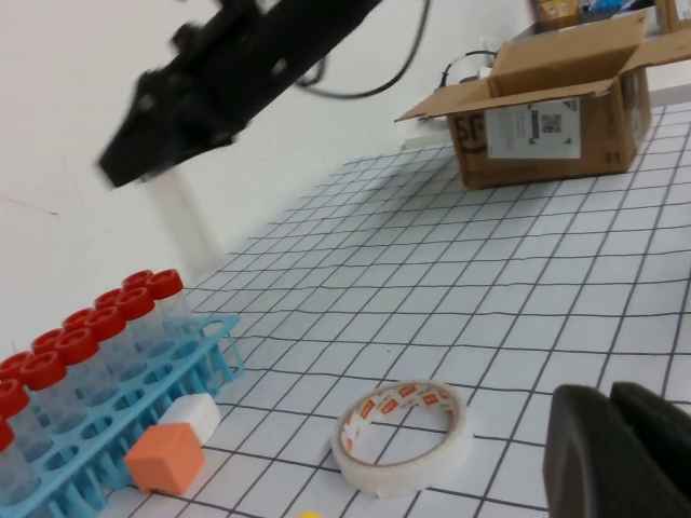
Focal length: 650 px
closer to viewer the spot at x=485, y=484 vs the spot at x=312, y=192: The spot at x=485, y=484.
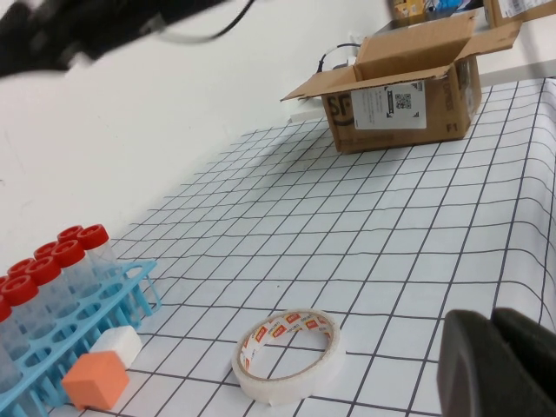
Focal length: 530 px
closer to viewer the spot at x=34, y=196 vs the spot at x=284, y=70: The spot at x=34, y=196.
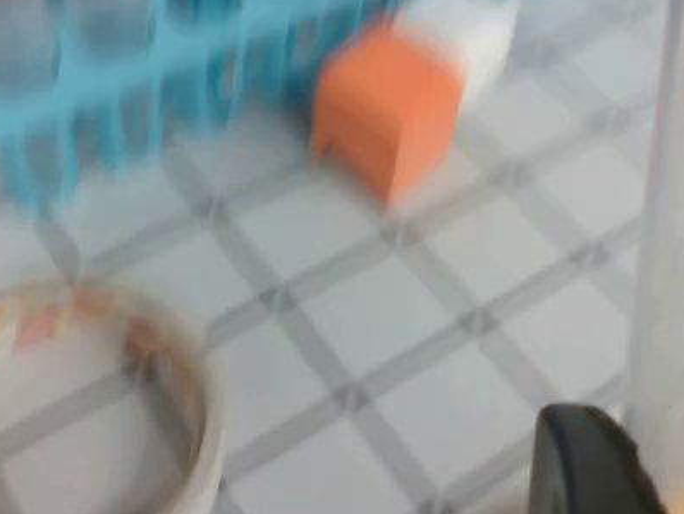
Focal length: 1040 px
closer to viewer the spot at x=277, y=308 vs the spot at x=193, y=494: The spot at x=193, y=494.
